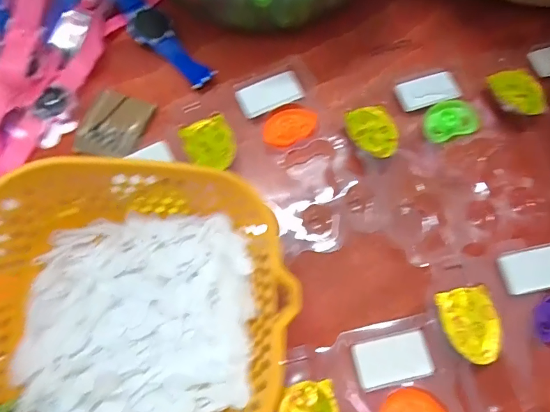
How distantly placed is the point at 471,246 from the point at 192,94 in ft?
0.90

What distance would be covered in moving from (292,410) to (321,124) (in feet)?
0.74

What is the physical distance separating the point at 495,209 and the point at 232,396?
0.799 feet

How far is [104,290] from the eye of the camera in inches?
9.65

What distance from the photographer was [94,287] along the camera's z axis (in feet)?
0.81

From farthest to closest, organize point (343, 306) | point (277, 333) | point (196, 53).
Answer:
1. point (196, 53)
2. point (343, 306)
3. point (277, 333)

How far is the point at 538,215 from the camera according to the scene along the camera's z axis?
0.30 meters

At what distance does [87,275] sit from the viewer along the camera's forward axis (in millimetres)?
248

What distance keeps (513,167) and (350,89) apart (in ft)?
0.51

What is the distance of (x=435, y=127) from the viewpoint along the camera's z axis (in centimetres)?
33.5

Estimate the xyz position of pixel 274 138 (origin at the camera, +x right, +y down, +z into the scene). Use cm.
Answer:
(0.0, -5.7, 33.5)

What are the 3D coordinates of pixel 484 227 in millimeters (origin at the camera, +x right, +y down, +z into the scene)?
(168, 17, 304)

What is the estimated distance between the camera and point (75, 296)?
0.798ft

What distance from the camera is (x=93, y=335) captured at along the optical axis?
0.23 metres

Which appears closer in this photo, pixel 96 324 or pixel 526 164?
pixel 96 324

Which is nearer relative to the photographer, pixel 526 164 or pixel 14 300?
pixel 14 300

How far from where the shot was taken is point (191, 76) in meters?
0.36

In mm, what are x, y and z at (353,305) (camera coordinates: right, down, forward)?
(61, 76, 297)

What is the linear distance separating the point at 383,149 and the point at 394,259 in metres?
0.09

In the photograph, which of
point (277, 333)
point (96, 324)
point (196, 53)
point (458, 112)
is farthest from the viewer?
point (196, 53)

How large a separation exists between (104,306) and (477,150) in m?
0.31

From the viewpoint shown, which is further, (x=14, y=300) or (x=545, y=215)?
(x=545, y=215)

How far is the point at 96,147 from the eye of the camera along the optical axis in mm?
345
